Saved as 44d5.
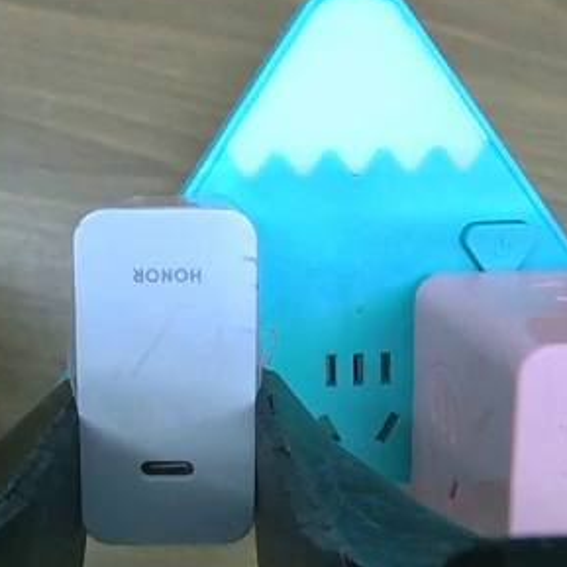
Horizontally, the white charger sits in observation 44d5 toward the left.
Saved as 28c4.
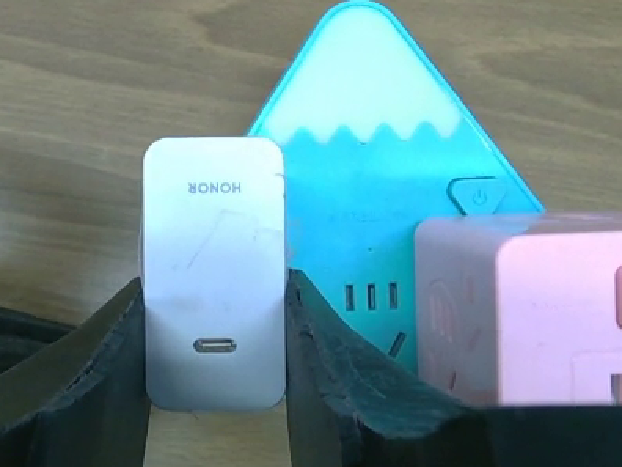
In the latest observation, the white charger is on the left.
